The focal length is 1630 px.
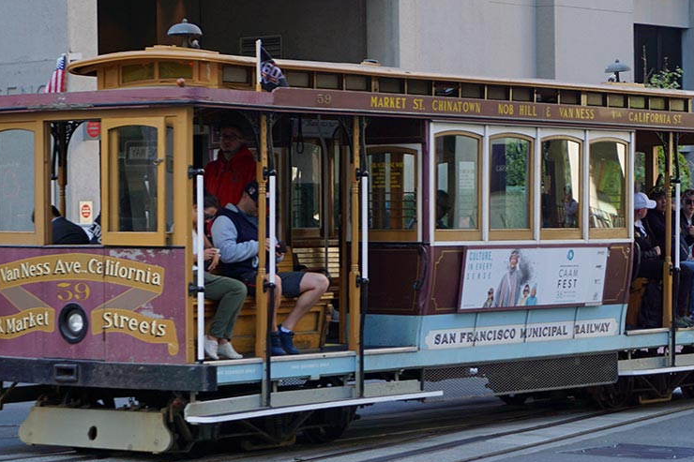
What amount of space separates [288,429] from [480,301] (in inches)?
87.3

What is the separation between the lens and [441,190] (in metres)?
13.6

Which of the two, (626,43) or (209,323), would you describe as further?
(626,43)

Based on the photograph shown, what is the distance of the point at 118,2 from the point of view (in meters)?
39.1

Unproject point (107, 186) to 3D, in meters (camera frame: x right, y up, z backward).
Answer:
(-1.77, 0.33, -12.00)

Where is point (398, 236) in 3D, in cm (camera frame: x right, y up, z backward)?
(43, -5, -1366)

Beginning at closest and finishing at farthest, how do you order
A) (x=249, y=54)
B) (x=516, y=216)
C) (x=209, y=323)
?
(x=209, y=323) → (x=516, y=216) → (x=249, y=54)

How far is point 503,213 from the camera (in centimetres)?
1404

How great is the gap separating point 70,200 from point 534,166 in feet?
13.4

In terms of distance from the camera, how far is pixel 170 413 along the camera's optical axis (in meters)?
11.9

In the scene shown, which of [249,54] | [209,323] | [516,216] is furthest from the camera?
[249,54]

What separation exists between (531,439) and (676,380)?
358 cm

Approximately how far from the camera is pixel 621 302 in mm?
15472

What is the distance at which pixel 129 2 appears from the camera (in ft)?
128

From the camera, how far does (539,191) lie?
563 inches

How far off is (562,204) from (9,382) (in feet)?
16.7

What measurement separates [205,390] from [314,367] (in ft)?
4.15

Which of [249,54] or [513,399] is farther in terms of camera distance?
[249,54]

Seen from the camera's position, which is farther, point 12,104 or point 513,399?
point 513,399

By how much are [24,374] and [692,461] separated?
501 centimetres

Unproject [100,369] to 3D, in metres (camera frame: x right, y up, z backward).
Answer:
(-1.80, -1.02, -11.88)

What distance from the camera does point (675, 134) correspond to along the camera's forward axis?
16355 millimetres

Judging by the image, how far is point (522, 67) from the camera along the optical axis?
39.0m
